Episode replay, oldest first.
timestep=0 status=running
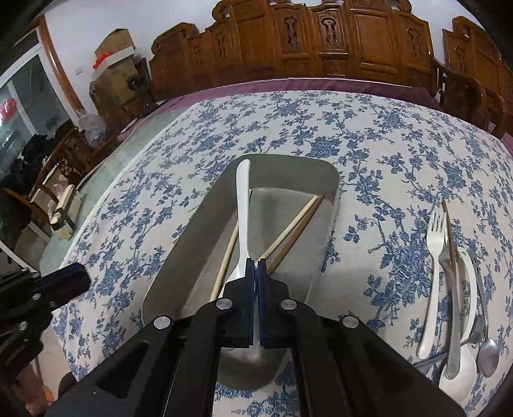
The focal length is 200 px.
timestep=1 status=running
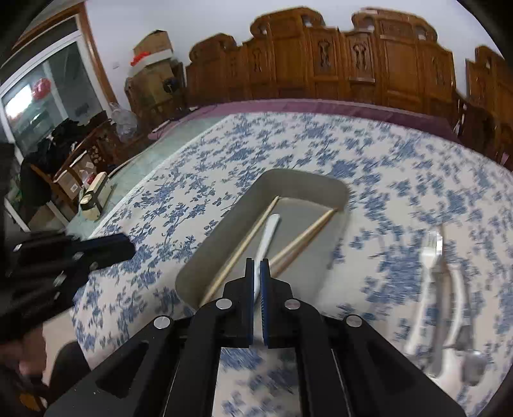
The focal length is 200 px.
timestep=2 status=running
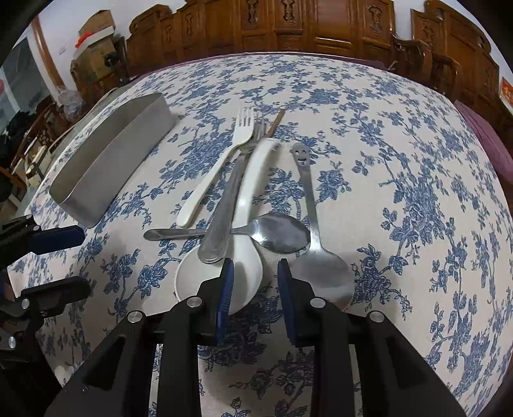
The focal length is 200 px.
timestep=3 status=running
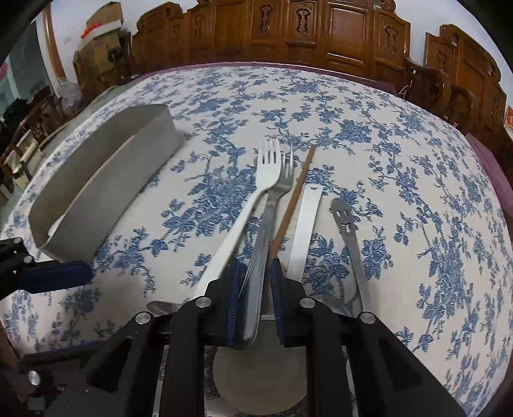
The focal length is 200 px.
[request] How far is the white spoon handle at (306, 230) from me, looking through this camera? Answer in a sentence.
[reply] It's about 14.3 cm away.
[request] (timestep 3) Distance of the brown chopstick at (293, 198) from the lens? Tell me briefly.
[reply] 16.3 cm from the camera.
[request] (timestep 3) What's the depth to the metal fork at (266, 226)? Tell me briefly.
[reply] Estimated at 14.9 cm.
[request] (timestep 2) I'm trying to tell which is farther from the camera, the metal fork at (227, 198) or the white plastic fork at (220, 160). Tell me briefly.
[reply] The white plastic fork, I'd say.
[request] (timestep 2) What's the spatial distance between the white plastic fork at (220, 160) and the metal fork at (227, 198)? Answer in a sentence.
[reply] It's about 5.2 cm.
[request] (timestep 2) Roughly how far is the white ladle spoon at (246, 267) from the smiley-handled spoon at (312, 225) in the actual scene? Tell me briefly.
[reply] Around 5.8 cm.
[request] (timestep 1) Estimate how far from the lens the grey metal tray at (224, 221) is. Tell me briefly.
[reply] About 22.7 cm from the camera.
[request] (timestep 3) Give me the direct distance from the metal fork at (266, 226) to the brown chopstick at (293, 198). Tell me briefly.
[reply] 3.6 cm or so.
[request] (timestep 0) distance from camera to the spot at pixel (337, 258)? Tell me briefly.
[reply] About 17.7 cm from the camera.
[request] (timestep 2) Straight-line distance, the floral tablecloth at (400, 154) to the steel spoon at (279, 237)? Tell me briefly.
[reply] Roughly 17.2 cm.
